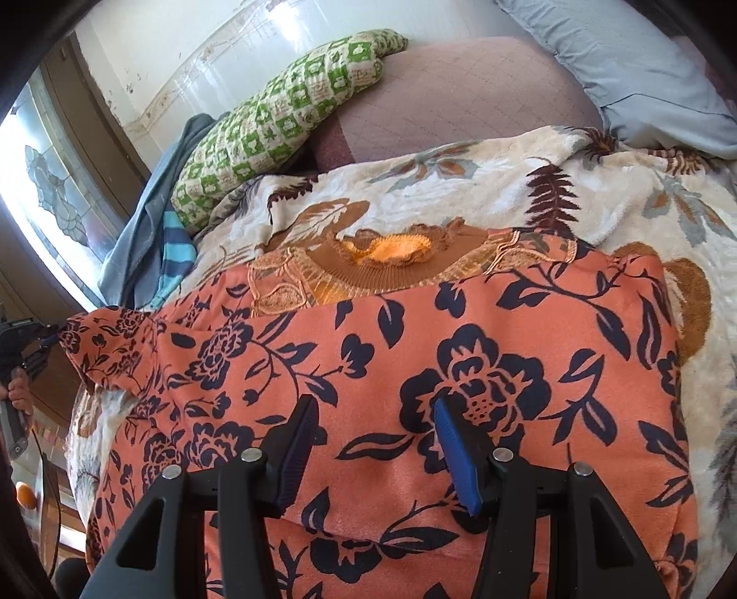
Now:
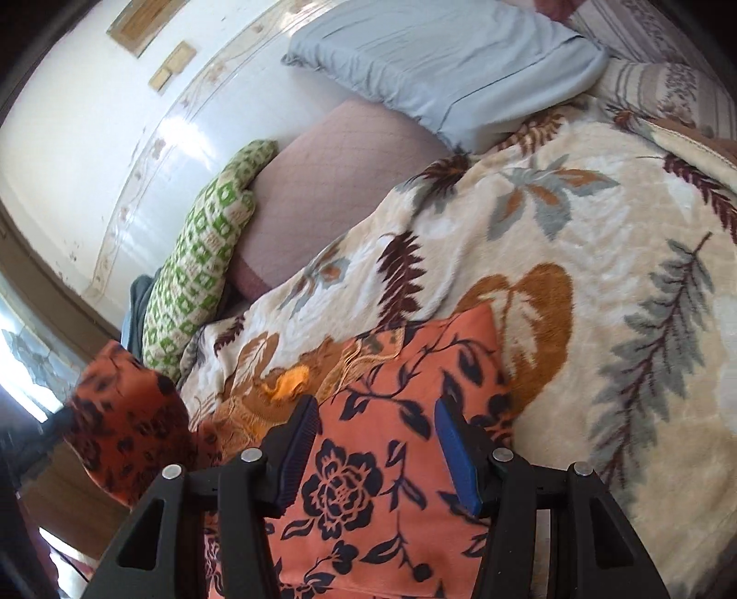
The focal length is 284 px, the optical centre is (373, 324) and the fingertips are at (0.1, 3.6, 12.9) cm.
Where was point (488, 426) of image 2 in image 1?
[668, 369]
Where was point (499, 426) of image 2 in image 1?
[674, 373]
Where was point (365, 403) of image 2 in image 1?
[540, 296]
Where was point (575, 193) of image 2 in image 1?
[709, 226]
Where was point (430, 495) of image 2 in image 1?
[625, 426]
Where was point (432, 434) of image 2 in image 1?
[632, 355]
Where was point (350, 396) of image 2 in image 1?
[516, 281]
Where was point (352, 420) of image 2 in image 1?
[515, 311]
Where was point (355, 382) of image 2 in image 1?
[526, 269]
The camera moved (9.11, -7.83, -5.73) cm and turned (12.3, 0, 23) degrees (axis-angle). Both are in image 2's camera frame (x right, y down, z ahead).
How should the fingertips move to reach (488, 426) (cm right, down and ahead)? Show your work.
Match in image 1: (668, 369)
Lens distortion: too large to triangulate
Depth by eye ~ 13.5 cm
Right of the camera ~ 6.1 cm
Down from the camera ~ 5.4 cm
From the fingertips = (right, down, depth) - fingertips = (6.1, 5.4, 13.5) - (0.1, 3.6, 12.9) = (6.0, 1.8, 0.6) cm
Between the fingers? no
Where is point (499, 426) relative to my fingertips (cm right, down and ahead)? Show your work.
Match in image 1: (674, 373)
Lens distortion: too large to triangulate
Depth by eye ~ 13.5 cm
Right of the camera ~ 6.8 cm
Down from the camera ~ 5.5 cm
From the fingertips = (right, down, depth) - fingertips = (6.8, 5.5, 13.5) - (0.1, 3.6, 12.9) = (6.7, 1.9, 0.6) cm
Between the fingers? no
